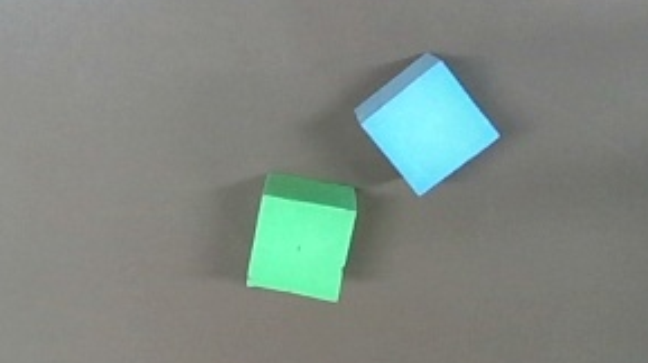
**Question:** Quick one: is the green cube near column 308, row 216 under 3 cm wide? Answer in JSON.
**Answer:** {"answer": false}

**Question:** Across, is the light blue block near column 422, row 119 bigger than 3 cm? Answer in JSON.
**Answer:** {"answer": true}

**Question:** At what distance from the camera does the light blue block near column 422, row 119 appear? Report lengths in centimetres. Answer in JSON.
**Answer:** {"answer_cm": 52.5}

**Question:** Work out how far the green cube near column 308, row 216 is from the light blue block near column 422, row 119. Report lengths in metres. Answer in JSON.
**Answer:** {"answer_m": 0.091}

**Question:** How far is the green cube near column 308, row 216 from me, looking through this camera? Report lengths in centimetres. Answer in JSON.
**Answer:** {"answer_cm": 54.3}

